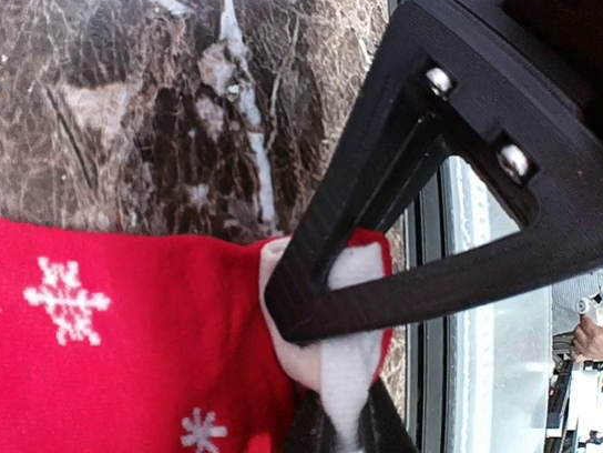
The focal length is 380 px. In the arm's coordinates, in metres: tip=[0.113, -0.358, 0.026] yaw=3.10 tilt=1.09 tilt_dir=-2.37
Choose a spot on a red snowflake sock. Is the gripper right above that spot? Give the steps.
Red snowflake sock: at (133, 346)
Going straight down, the gripper lands at: (304, 379)
Error right in the picture ≈ -0.054 m
Error up in the picture ≈ 0.013 m
Picture right, in the arm's axes = (cos(yaw), sin(yaw)) = (cos(3.10), sin(3.10)) = (-0.999, 0.042)
Picture up, in the arm's axes = (-sin(yaw), cos(yaw)) = (-0.042, -0.999)
Move = error right × picture right + error up × picture up = -0.054 × (-0.999, 0.042) + 0.013 × (-0.042, -0.999) = (0.053, -0.015) m
Goal = tip + move = (0.113, -0.358) + (0.053, -0.015) = (0.166, -0.373) m
Distance to move = √(0.053² + (-0.015)²) = 0.055 m
Lined up (within 0.02 m)? 0.055 ≥ 0.02, so no
